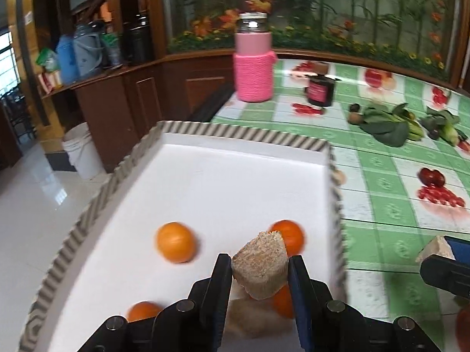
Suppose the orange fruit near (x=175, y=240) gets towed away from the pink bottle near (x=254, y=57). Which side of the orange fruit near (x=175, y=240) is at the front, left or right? left
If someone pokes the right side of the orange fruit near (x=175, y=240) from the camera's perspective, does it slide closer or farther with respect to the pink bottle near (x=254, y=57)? farther
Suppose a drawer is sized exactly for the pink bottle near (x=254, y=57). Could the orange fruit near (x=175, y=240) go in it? yes
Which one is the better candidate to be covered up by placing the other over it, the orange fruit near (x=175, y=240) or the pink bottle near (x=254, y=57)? the orange fruit
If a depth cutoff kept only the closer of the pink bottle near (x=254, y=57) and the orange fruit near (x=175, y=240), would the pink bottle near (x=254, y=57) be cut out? yes
